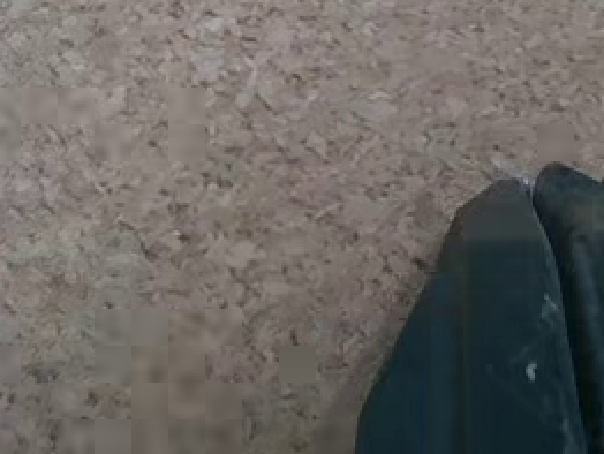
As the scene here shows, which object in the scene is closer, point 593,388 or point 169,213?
point 593,388

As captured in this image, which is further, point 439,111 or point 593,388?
point 439,111

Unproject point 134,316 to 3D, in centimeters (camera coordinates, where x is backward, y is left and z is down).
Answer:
(-10.0, 1.7, 0.9)

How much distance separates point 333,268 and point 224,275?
0.038 ft

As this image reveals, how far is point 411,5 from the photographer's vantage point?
119 mm

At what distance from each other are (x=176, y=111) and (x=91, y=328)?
0.027m

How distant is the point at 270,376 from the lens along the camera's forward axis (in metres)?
0.097

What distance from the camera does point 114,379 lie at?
0.319 ft

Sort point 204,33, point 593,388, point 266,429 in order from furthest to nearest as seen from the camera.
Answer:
point 204,33 > point 266,429 > point 593,388

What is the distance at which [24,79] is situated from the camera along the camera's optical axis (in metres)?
0.114

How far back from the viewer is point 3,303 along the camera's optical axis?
101 mm

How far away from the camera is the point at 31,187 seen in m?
0.108

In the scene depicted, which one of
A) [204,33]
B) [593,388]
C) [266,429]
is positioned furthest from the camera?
[204,33]

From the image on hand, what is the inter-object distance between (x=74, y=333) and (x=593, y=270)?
54 mm

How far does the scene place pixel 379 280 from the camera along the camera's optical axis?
3.96 inches

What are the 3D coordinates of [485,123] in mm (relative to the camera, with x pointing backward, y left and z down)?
(-110, -22, -13)

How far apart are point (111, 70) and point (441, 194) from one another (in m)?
0.043

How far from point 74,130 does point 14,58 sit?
0.013 meters

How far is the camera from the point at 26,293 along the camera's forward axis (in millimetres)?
102

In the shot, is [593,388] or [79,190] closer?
[593,388]

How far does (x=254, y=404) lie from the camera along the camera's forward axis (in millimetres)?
95

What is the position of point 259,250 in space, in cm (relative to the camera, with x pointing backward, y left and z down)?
(-10.3, 0.4, 0.2)

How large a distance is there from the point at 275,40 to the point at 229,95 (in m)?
0.010
